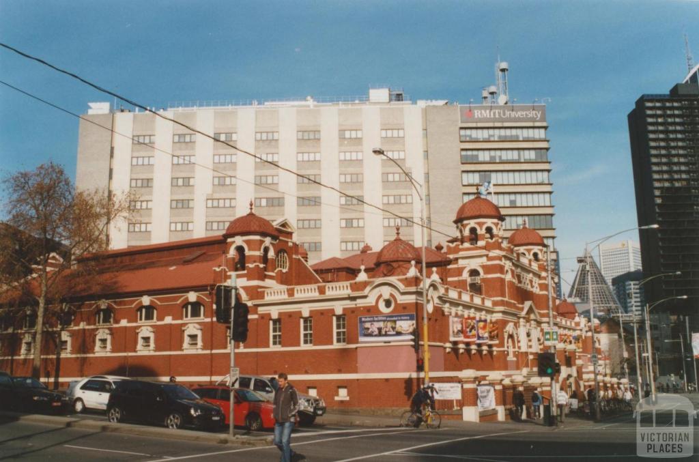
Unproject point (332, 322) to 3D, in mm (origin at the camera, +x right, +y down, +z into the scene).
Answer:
(-1131, 5941, 43719)

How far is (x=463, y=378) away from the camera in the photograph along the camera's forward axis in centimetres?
3538

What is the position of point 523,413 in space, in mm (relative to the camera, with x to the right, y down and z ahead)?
(10599, 11076, 40906)

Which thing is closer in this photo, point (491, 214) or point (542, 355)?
point (542, 355)

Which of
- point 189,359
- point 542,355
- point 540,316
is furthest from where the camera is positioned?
point 540,316

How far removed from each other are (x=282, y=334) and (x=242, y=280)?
16.2ft

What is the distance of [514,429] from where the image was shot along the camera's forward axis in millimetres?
29891

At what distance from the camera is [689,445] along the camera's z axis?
19.8 metres

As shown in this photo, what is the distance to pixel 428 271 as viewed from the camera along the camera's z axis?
184ft

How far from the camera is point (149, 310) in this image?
49.3 meters

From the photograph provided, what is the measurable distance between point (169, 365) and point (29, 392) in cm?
1932

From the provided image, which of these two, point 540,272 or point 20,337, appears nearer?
point 20,337

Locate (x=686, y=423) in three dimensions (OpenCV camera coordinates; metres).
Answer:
(17.31, 9.89, 34.59)

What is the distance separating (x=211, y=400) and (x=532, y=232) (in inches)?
1864

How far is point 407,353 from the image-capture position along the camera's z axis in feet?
133

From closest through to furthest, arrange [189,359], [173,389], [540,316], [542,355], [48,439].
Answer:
[48,439], [173,389], [542,355], [189,359], [540,316]

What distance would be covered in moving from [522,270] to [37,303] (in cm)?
4040

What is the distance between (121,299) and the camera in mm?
50062

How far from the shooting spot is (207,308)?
46.8 m

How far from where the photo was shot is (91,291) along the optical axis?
4969cm

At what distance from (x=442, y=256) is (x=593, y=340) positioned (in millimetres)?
17665

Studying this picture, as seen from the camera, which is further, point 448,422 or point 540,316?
point 540,316

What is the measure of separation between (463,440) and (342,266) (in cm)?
3653
